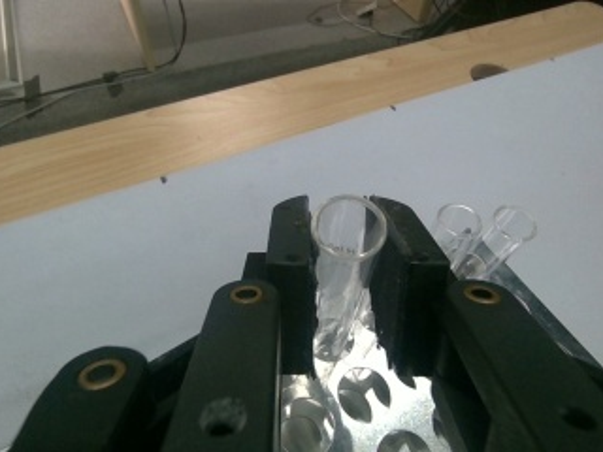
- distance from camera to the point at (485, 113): 358 mm.
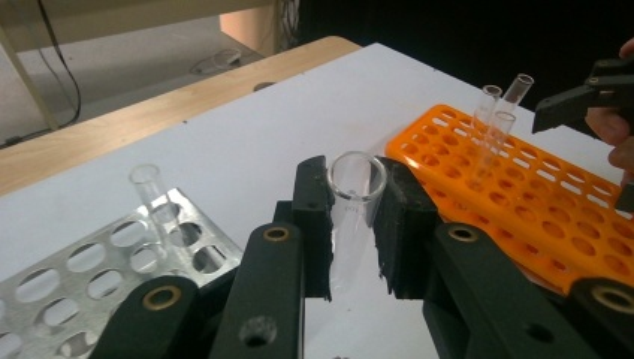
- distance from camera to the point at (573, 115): 233 mm.
